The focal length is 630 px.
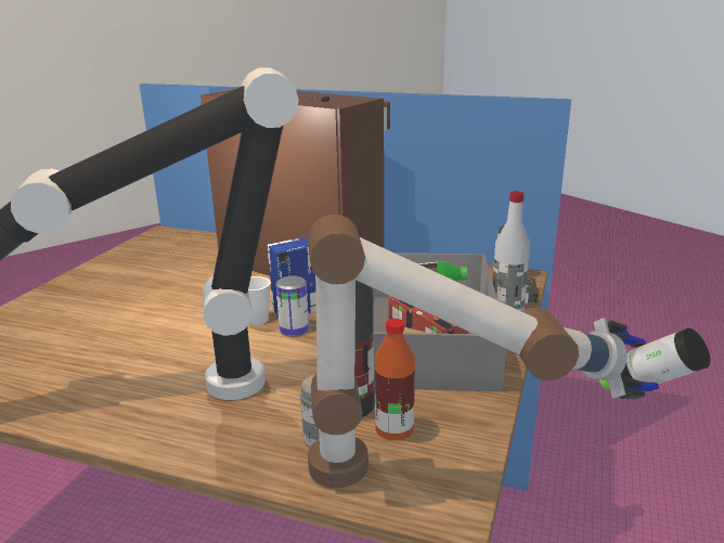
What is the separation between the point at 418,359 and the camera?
1.184 meters

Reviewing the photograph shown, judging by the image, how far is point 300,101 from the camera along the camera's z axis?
59.74 inches

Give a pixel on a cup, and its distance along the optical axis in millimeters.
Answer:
(259, 299), 1430 millimeters

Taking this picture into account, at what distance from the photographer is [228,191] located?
66.72 inches

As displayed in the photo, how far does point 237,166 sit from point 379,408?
1.537 feet

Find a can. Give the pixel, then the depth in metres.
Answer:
(293, 306), 1.374 metres

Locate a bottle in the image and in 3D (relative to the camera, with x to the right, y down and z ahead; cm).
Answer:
(395,384), at (5.4, 18.3, 102.8)

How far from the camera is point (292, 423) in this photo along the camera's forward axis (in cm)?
112.4

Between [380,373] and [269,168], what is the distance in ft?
1.272

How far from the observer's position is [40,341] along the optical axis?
1409mm

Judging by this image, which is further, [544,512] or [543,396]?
[543,396]

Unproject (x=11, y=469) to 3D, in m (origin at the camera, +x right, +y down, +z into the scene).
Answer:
(-1.210, 0.685, 2.208)

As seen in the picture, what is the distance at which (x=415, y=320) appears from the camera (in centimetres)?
135.3

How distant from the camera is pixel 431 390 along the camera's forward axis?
1.207m

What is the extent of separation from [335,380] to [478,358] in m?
0.362

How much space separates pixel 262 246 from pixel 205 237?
38.2 cm

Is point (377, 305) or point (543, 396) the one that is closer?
point (377, 305)

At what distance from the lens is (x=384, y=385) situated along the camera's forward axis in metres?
1.036

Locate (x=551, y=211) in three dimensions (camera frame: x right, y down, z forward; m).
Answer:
(0.505, -0.159, 1.684)

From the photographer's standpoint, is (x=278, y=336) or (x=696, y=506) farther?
(x=696, y=506)
